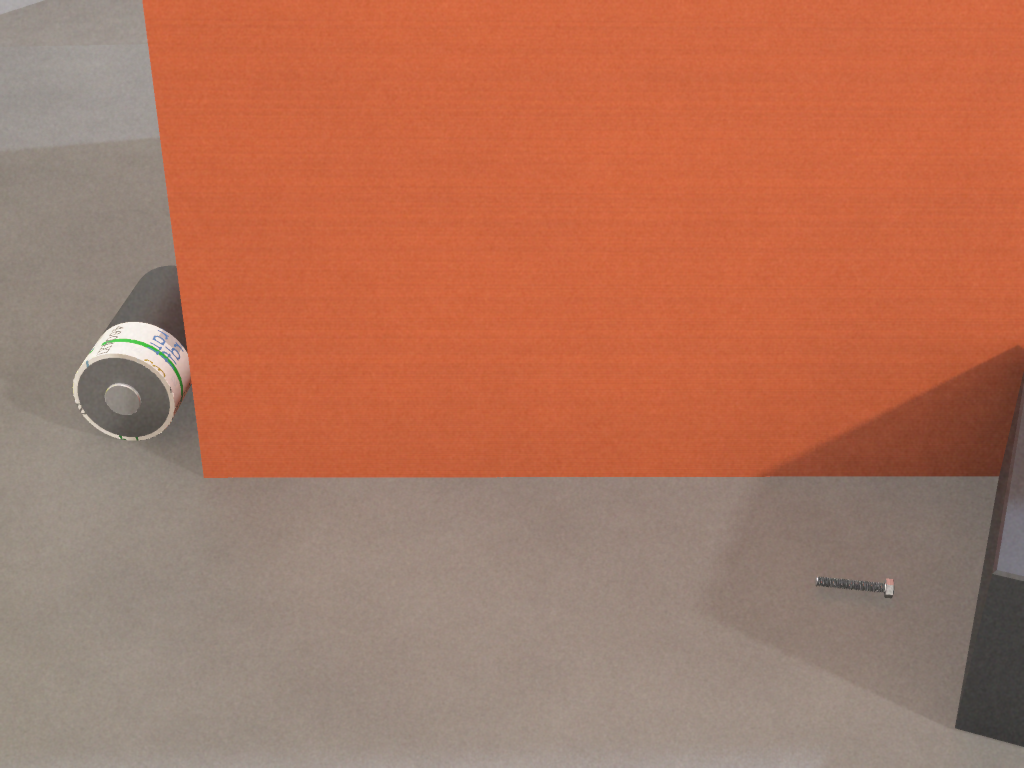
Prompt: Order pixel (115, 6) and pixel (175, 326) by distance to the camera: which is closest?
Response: pixel (175, 326)

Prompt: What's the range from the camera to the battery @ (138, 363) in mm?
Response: 436 millimeters

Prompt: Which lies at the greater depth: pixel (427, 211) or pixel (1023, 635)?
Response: pixel (427, 211)

